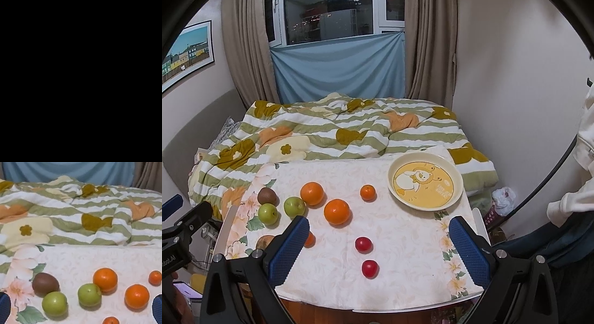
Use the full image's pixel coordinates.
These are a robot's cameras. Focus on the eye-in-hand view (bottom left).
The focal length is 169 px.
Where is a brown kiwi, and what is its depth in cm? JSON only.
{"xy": [45, 284], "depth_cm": 36.6}
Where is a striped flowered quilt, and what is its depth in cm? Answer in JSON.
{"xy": [29, 232], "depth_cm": 83.3}
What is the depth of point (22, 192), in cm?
96.7
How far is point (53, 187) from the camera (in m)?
1.259
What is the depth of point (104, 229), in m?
0.820
